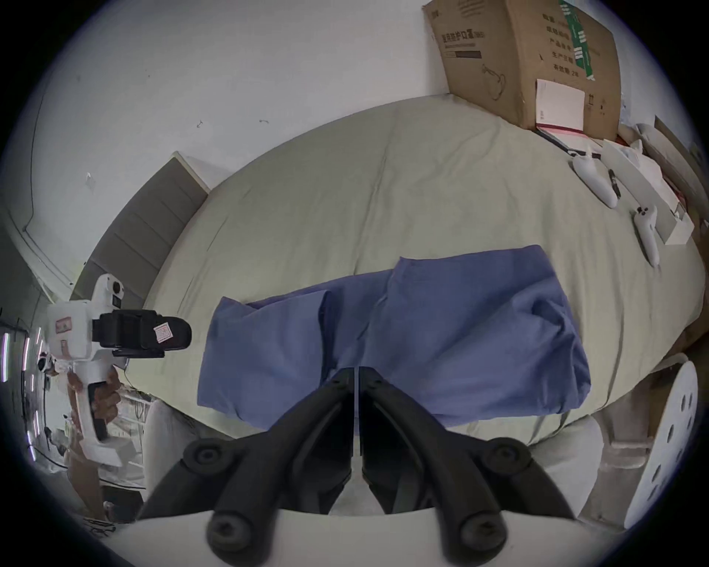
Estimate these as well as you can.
From the viewpoint of this photo, point (483, 324) is 15.6 cm away.
Looking through the camera, point (495, 154) is about 30.0 cm away.
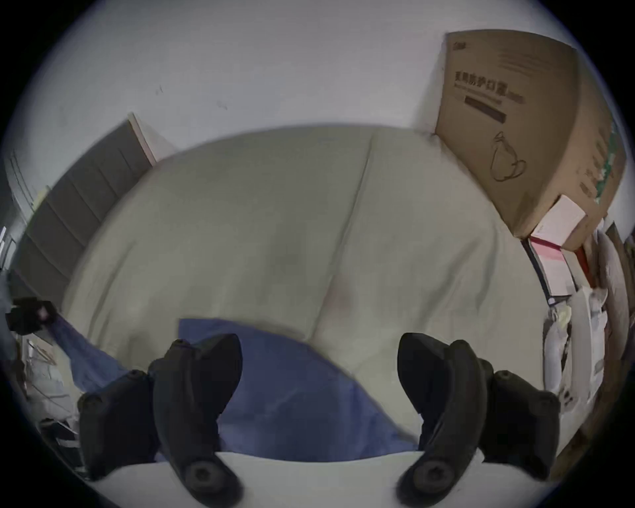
From the viewpoint of this photo, point (298, 270) is 24.8 cm away.
Looking through the camera, point (317, 383) is about 16.5 cm away.
